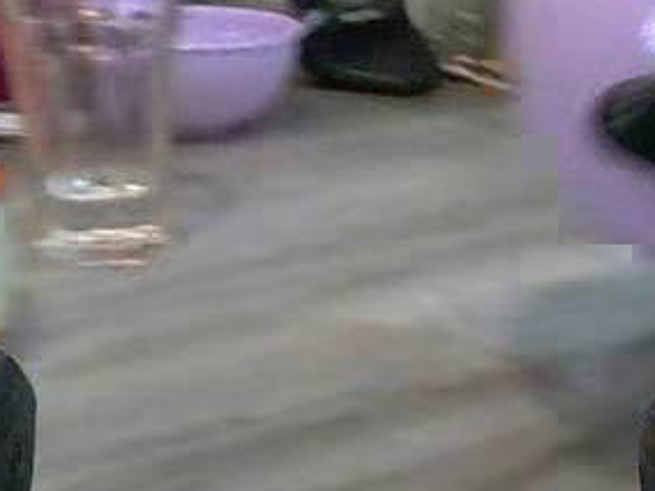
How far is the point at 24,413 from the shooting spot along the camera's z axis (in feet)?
0.307

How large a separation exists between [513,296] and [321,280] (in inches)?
3.11

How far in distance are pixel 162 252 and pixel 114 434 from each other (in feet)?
0.474

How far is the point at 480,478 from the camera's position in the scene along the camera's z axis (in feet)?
0.885

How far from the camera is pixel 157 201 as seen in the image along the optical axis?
41.3cm

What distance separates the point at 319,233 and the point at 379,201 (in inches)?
2.18

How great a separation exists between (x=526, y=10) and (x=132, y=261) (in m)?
0.213

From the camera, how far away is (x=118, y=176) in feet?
1.298

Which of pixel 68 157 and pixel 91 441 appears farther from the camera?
pixel 68 157

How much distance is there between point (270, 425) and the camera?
290mm

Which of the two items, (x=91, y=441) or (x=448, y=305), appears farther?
(x=448, y=305)

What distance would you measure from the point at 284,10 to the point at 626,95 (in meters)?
0.534

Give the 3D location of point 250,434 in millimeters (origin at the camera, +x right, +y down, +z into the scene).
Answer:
(-24, 59, 285)

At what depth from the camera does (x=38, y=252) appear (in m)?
0.408

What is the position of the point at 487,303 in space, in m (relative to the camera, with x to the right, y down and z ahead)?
(0.064, 0.024, 0.380)

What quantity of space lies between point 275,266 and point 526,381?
0.424ft

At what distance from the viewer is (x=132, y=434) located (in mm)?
282

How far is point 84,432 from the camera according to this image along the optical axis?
0.926 feet

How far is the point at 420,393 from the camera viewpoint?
12.31 inches

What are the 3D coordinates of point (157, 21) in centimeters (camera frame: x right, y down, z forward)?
(-6.8, -8.8, 38.0)

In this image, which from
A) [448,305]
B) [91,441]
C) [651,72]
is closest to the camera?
[651,72]

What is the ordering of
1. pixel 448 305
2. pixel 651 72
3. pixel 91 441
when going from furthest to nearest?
pixel 448 305 > pixel 91 441 > pixel 651 72

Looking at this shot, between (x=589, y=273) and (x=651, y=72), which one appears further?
(x=589, y=273)
